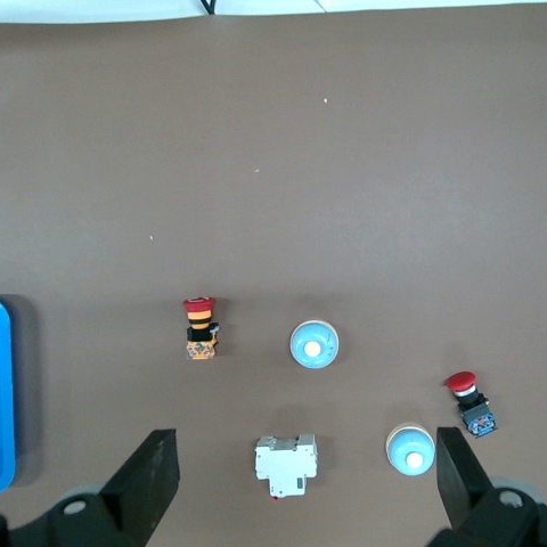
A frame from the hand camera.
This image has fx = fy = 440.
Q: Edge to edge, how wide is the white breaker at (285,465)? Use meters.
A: 0.079
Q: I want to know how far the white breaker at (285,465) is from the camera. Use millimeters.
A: 564
